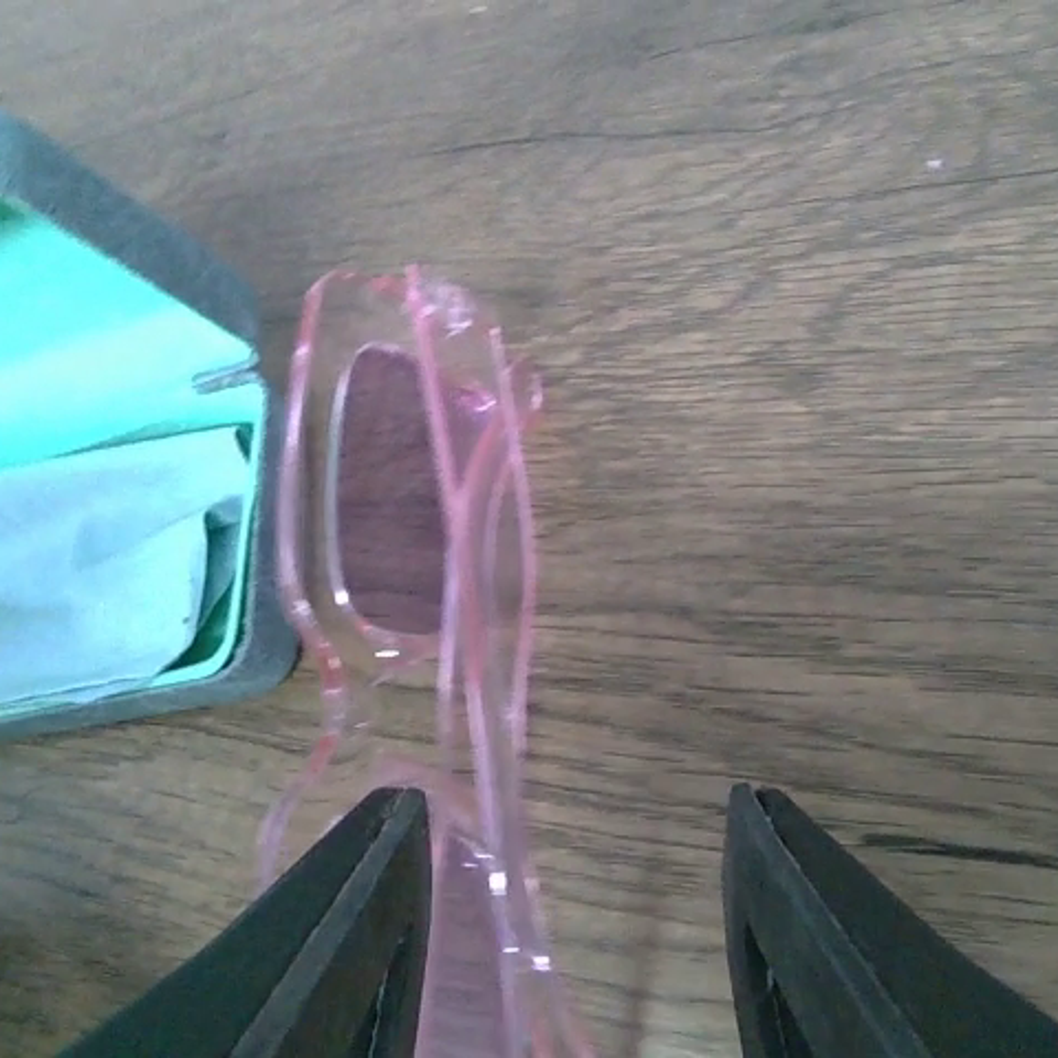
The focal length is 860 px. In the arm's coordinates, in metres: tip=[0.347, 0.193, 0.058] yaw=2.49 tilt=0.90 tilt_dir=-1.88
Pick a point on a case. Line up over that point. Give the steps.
Case: pixel (5, 254)
Going straight down, the gripper lands at: (687, 853)
Offset right in the image ≈ -0.091 m
Offset up in the image ≈ 0.091 m
Image right, in the arm's axes = (cos(yaw), sin(yaw)) = (cos(2.49), sin(2.49)) = (-0.795, 0.606)
Image up, in the arm's axes = (-sin(yaw), cos(yaw)) = (-0.606, -0.795)
Move = offset right × image right + offset up × image up = -0.091 × (-0.795, 0.606) + 0.091 × (-0.606, -0.795) = (0.017, -0.127) m
Target = tip + move = (0.347, 0.193) + (0.017, -0.127) = (0.364, 0.066) m
Length of the move = √(0.017² + (-0.127)²) = 0.128 m
Lined up before moving (within 0.02 m)? 0.128 ≥ 0.02, so no
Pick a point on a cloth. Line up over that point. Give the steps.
Cloth: pixel (69, 574)
Going straight down, the gripper lands at: (687, 853)
Offset right in the image ≈ -0.142 m
Offset up in the image ≈ 0.061 m
Image right, in the arm's axes = (cos(yaw), sin(yaw)) = (cos(2.49), sin(2.49)) = (-0.795, 0.606)
Image up, in the arm's axes = (-sin(yaw), cos(yaw)) = (-0.606, -0.795)
Move = offset right × image right + offset up × image up = -0.142 × (-0.795, 0.606) + 0.061 × (-0.606, -0.795) = (0.076, -0.135) m
Target = tip + move = (0.347, 0.193) + (0.076, -0.135) = (0.423, 0.058) m
Length of the move = √(0.076² + (-0.135)²) = 0.155 m
Lined up before moving (within 0.02 m)? 0.155 ≥ 0.02, so no
